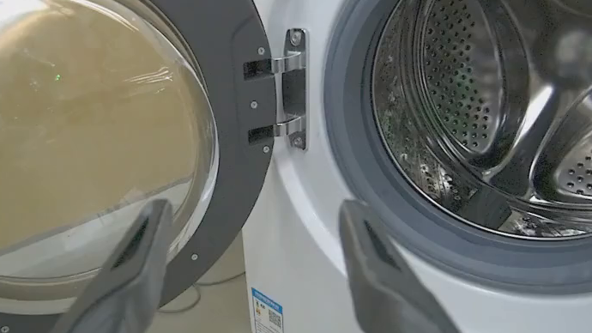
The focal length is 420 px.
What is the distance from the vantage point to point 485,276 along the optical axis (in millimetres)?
431

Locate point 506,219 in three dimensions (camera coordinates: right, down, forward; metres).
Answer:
(0.341, 0.087, 0.718)

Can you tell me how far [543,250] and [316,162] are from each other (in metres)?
0.251

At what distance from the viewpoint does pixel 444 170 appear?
2.551ft

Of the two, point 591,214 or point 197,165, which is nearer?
point 197,165

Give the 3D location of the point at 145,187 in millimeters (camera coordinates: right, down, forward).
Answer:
(-144, 20, 386)

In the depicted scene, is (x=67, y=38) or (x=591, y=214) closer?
(x=67, y=38)

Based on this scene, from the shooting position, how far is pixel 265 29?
480mm

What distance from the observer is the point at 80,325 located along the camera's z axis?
6.8 centimetres

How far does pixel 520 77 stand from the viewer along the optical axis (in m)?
0.707

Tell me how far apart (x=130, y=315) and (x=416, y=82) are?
802 mm

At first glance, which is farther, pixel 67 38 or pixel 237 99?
pixel 237 99

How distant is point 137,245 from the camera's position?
0.302 feet

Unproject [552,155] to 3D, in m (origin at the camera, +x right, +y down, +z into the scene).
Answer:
(0.405, -0.016, 0.712)

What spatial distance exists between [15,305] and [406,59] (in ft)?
2.365

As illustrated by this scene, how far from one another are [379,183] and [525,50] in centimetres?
37.2

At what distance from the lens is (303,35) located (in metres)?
0.472

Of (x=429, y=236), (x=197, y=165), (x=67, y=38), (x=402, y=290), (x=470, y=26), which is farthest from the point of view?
(x=470, y=26)

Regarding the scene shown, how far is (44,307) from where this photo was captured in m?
0.342

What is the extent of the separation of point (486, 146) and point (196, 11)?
0.577 m

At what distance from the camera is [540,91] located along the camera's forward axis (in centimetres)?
69.6

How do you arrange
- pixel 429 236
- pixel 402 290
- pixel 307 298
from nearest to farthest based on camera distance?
1. pixel 402 290
2. pixel 429 236
3. pixel 307 298

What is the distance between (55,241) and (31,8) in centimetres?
19.8
